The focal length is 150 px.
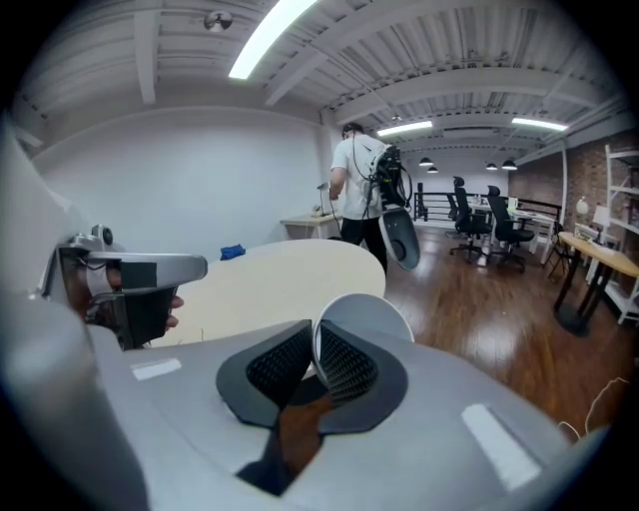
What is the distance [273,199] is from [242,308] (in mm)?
1985

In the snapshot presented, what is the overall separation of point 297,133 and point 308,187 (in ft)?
3.11

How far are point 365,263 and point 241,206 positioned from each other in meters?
1.86

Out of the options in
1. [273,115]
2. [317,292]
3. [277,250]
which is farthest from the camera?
[273,115]

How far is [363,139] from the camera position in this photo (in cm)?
91.9

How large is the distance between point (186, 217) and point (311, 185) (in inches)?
76.12

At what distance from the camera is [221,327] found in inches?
12.37

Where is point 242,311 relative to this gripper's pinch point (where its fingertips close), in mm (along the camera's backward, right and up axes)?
(-264, -217, -119)

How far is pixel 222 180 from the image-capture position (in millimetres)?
1565

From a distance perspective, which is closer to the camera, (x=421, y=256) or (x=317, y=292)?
(x=317, y=292)

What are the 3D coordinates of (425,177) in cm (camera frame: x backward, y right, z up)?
(-406.4, 338.6, 239.6)

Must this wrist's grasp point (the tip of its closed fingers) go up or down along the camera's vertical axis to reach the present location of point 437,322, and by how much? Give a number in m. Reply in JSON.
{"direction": "down", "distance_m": 0.506}

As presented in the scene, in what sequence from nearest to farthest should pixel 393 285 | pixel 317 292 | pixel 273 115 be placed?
pixel 317 292 → pixel 393 285 → pixel 273 115

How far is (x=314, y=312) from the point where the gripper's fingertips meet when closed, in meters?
0.25

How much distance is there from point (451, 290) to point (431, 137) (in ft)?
15.43

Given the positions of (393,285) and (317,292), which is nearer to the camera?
(317,292)

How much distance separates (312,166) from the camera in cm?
243.5

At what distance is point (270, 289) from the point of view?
1.529 feet

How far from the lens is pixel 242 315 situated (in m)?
0.36

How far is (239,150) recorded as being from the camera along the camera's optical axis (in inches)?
63.37

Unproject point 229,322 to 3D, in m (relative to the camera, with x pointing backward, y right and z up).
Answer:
(-0.332, -0.244, -0.190)

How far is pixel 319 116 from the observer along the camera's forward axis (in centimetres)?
225.5

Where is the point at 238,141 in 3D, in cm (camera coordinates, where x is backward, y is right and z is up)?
(-156.7, -111.5, 144.0)

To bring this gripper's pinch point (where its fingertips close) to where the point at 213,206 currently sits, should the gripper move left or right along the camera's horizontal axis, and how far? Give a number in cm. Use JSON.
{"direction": "left", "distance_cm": 132.8}

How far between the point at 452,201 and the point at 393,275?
7.413 feet

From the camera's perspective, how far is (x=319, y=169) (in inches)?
100.72
